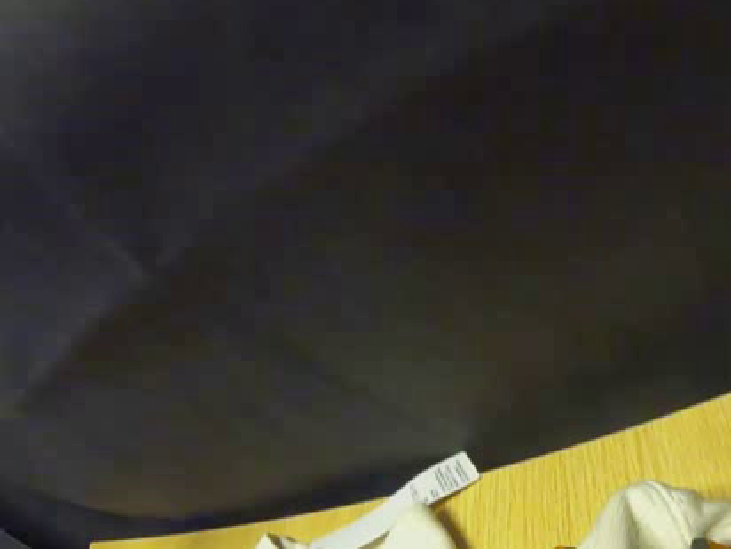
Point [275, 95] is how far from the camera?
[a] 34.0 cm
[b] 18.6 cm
b
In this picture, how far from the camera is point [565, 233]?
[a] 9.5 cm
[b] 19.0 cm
b
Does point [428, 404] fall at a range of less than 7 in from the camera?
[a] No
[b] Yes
a
